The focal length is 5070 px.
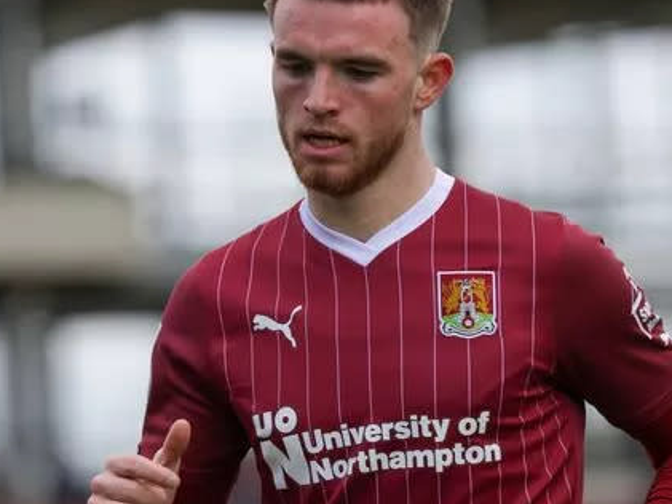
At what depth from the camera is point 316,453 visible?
7799mm

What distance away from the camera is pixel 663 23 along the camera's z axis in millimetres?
68396

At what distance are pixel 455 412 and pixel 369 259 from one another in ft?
1.14

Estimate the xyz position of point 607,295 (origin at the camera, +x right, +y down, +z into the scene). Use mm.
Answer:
(416, 67, 7775)

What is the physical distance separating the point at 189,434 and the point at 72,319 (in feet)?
185

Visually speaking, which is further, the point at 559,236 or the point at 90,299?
the point at 90,299

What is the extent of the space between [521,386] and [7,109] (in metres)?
53.0

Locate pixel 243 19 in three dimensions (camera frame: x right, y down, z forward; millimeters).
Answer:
(-1195, -2999, 65511)

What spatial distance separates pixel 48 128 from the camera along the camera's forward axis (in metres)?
62.1

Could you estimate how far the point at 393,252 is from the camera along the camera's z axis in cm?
795

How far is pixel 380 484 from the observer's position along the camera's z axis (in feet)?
25.3

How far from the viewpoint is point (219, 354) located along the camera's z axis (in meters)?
8.08

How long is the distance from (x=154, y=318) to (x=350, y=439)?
56.0 meters

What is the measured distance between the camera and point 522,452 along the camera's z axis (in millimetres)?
7780

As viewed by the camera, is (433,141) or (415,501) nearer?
(415,501)

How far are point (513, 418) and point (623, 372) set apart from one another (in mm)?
189

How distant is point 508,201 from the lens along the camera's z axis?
26.1 ft

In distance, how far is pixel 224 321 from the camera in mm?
8092

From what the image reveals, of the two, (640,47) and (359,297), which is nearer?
(359,297)

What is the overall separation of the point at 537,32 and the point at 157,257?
889 cm

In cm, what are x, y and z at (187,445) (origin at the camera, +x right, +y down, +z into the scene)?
(-23, 30, 796)
